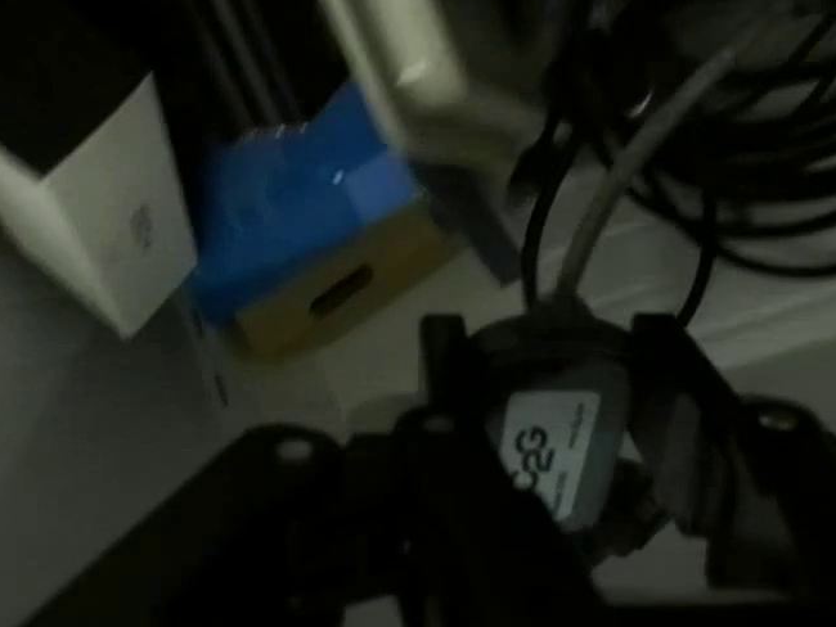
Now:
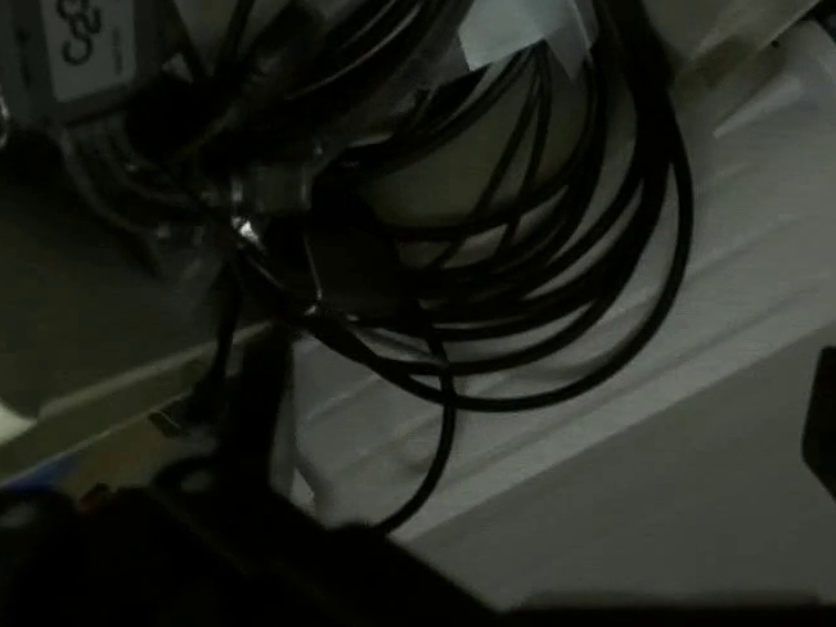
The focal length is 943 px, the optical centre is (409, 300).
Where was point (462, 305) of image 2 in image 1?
[746, 160]
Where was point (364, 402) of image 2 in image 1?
[619, 244]
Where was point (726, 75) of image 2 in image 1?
out of view
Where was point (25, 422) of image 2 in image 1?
[460, 92]
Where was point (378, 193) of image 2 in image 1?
[690, 28]
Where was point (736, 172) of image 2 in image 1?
out of view
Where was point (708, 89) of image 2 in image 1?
out of view
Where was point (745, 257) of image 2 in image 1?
out of view
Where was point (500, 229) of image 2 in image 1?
[805, 87]
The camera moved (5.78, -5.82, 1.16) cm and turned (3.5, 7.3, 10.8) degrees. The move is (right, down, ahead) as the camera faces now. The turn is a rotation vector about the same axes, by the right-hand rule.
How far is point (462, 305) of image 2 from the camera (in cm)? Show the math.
Match in image 1: (746, 160)
Lens distortion: small
Without the rotation = (746, 160) rotated by (-3.5, -7.3, -10.8) degrees = (589, 175)
Parallax in y = 175 - 305 = -130 px
Pixels from centre = 175 - 300 = -125 px
Depth = (focal length * move down - pixels from centre * move ahead) / parallax = (943 * (-5.82) - (-125) * 1.16) / (-130) = (-5488.26 - (-145)) / (-130) = -5343.26 / (-130) = 41.1 cm
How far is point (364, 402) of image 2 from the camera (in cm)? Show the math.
Match in image 1: (619, 244)
Lens distortion: small
Without the rotation = (619, 244) rotated by (-3.5, -7.3, -10.8) degrees = (488, 276)
Parallax in y = 276 - 402 = -126 px
Pixels from centre = 276 - 300 = -24 px
Depth = (focal length * move down - pixels from centre * move ahead) / parallax = (943 * (-5.82) - (-24) * 1.16) / (-126) = (-5488.26 - (-27.84)) / (-126) = -5460.42 / (-126) = 43.3 cm
